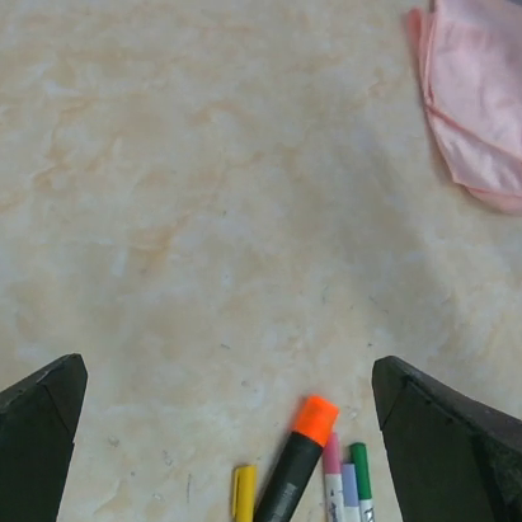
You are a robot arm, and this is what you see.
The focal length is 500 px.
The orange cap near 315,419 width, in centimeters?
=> My estimate is 2.6cm.
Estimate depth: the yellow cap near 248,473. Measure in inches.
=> It's about 13.6in away.
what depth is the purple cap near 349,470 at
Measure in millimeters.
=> 374mm.
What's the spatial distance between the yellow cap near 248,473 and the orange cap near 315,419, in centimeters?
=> Approximately 6.4cm.
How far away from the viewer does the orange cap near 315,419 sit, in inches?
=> Its depth is about 14.5in.
